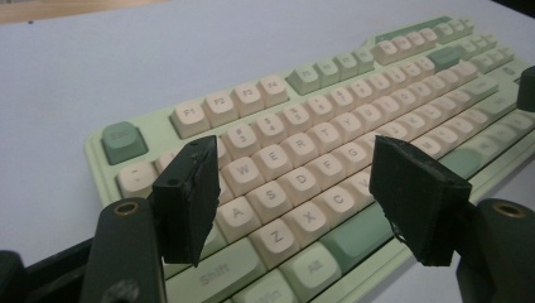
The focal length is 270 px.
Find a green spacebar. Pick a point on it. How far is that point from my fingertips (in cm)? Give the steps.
Where the fingertips would meet: pixel (291, 156), depth ≈ 11.2 cm
Green spacebar: pixel (362, 234), depth ≈ 12.9 cm
Ahead = object depth - fingertip depth = 12.9 - 11.2 = 1.7 cm
Right of the fingertips ≈ 3.5 cm
Down from the fingertips ≈ 3.7 cm
Straight-line distance = √(ahead² + right² + down²) = √(1.7² + 3.5² + 3.7²) = 5.4 cm
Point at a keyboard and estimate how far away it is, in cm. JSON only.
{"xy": [302, 246], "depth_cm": 12.5}
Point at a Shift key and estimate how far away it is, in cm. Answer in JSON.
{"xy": [207, 283], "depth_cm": 10.7}
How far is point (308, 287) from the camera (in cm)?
11.0
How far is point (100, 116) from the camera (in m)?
0.197
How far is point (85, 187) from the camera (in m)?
0.161
